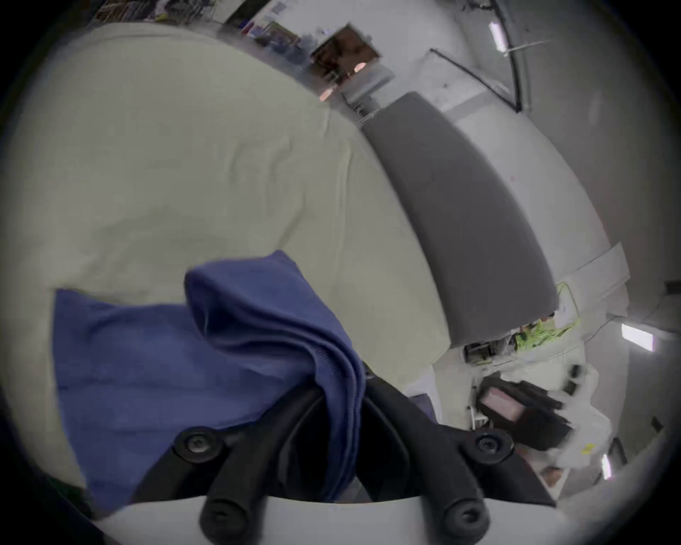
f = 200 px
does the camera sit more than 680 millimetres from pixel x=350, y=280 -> no
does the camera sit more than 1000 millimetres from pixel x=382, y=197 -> no
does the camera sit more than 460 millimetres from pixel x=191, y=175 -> no
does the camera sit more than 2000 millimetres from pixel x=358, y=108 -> yes
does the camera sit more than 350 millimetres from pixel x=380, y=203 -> yes
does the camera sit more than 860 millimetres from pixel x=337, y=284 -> no
